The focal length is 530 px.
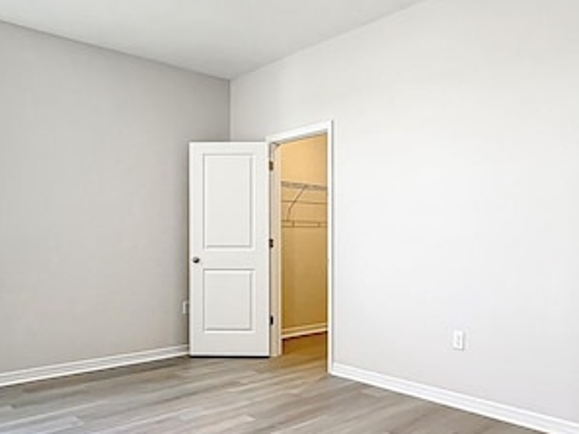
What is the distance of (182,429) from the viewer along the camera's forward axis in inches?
118

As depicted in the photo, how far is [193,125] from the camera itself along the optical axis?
5.15m

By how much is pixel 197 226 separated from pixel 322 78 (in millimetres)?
1765

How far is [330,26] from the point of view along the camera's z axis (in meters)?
4.09

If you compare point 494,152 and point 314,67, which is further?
point 314,67

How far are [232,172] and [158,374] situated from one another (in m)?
1.90

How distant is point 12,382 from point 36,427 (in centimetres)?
111

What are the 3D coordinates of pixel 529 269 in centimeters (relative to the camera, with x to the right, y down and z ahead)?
(139, 31, 296)

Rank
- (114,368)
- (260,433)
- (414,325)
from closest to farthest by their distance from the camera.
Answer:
(260,433) < (414,325) < (114,368)

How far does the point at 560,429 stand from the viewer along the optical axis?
276cm

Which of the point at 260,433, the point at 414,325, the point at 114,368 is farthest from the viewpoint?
the point at 114,368

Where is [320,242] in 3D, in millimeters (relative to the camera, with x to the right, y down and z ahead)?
(383, 315, 6129)

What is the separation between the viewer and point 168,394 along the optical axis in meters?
3.69

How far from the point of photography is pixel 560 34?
9.49 ft

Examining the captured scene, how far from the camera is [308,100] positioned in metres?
4.52

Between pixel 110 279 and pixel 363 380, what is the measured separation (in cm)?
230

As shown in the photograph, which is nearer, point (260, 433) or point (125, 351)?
point (260, 433)

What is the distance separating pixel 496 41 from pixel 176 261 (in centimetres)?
329

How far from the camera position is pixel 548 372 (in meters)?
2.84

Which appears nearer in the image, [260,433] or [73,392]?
[260,433]

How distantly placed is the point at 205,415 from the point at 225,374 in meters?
0.98

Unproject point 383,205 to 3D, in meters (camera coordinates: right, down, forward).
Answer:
(0.70, -0.07, 3.85)

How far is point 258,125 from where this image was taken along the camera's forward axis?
5.11 m
